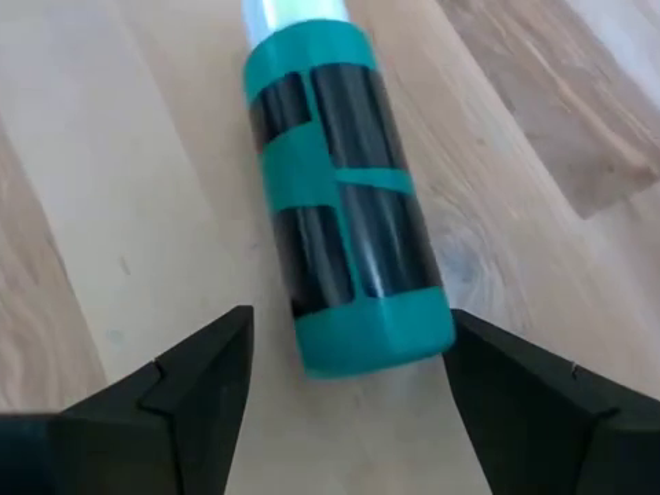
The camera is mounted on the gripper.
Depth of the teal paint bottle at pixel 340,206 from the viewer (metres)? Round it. About 0.09 metres
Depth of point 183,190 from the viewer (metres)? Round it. About 0.12 metres
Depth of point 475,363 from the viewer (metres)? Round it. About 0.09 metres
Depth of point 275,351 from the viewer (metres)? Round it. About 0.11 metres
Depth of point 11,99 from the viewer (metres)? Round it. About 0.13 metres
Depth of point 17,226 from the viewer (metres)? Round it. About 0.12 metres
